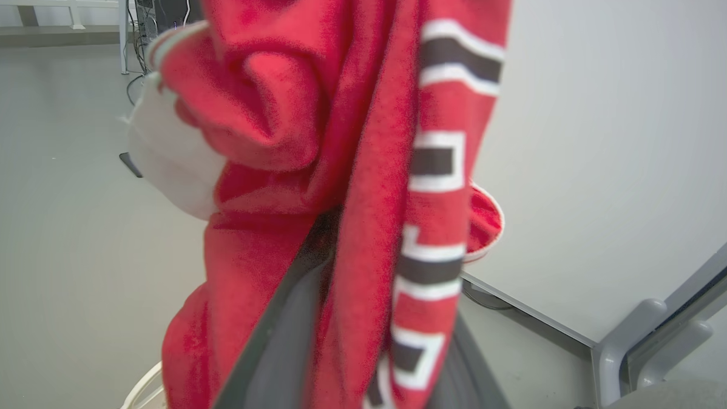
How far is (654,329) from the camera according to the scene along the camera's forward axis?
1.856ft

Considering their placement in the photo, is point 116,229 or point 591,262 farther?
point 116,229

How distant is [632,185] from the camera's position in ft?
1.593

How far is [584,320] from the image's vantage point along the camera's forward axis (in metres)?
0.626

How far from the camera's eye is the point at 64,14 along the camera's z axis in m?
1.717

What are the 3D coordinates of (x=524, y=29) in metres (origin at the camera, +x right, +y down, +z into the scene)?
(0.266, -0.291, 0.477)

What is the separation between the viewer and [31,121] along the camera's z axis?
1.067 m

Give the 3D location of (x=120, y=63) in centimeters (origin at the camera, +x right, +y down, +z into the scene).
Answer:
(-147.0, -85.3, 172.2)

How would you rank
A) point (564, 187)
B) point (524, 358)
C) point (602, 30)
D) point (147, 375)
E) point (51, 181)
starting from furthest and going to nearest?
point (51, 181) → point (524, 358) → point (564, 187) → point (602, 30) → point (147, 375)

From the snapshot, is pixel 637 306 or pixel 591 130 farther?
pixel 637 306

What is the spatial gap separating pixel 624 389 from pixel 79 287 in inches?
44.70

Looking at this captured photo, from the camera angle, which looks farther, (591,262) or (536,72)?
(591,262)

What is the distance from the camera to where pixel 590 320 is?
61.9 centimetres

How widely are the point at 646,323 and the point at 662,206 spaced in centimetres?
25.1

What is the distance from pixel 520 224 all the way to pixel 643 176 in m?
0.217

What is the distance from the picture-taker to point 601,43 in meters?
0.431

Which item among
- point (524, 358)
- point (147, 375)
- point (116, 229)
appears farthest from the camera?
point (116, 229)

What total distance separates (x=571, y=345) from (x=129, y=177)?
1.324 m

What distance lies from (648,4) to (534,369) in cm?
69.8

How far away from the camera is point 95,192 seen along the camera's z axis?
83.1 centimetres

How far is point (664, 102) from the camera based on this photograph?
42.0cm

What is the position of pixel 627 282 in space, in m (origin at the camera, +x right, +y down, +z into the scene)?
(0.504, 0.150, 0.551)

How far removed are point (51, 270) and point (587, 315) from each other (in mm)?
1155
